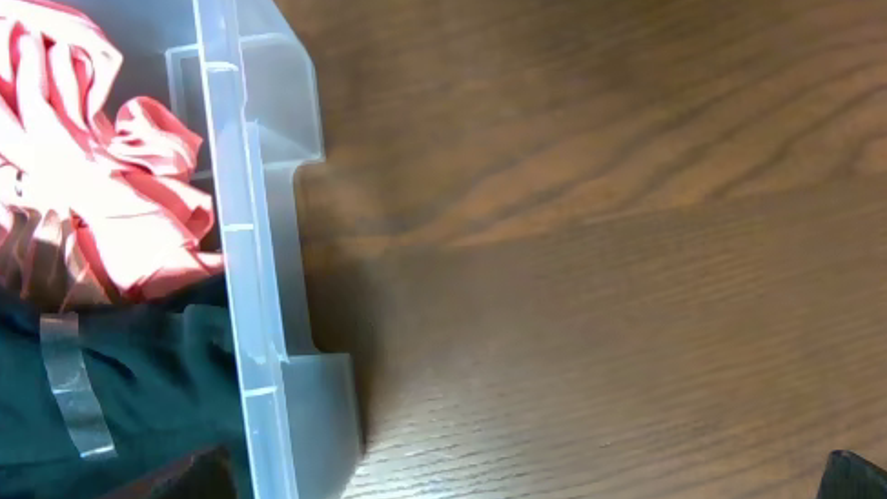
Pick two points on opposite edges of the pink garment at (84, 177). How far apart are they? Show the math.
Actual span ≈ 12.6 cm
Edges: (84, 17), (84, 303)
Apparent span = 303 - 17 = 286 px
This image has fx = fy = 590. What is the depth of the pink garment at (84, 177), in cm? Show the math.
Distance from the camera = focal length · actual span / apparent span = 590 · 12.6 / 286 = 26.0 cm
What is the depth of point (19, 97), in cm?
24.7
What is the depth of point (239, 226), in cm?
18.5
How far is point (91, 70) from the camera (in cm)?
26.1
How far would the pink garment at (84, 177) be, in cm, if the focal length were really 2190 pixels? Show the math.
Distance from the camera = focal length · actual span / apparent span = 2190 · 12.6 / 286 = 96.5 cm
